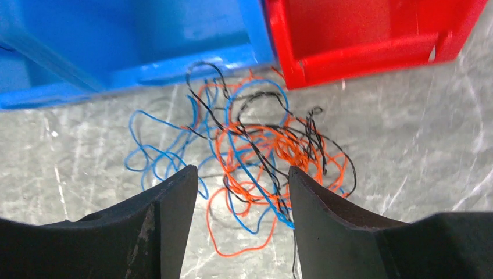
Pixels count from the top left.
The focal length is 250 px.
Query: From fingertips to the blue bin located at [111, 45], what's the distance? (in centimetres)
Result: 16.6 centimeters
Query: From fingertips to the red bin located at [343, 39], what's the distance? (in centimetres)
Result: 14.9 centimeters
